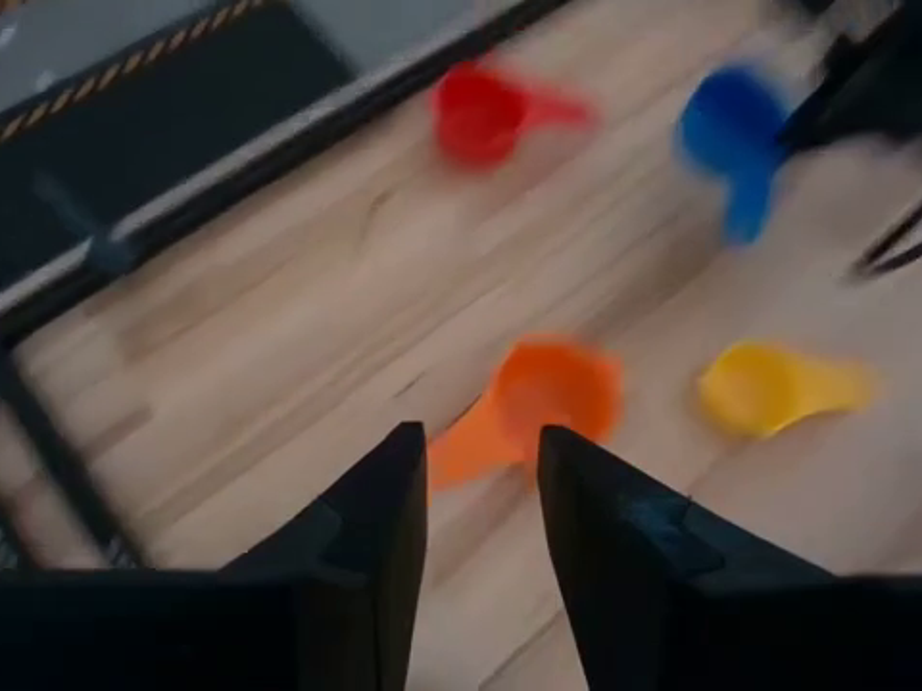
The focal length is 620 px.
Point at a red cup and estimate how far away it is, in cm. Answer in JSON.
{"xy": [490, 108], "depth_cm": 52.3}
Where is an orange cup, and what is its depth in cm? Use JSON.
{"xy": [554, 386], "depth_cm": 44.0}
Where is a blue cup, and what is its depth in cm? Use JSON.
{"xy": [732, 118], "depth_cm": 43.3}
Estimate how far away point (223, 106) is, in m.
1.477
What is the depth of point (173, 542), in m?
0.414
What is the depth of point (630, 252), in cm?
50.9
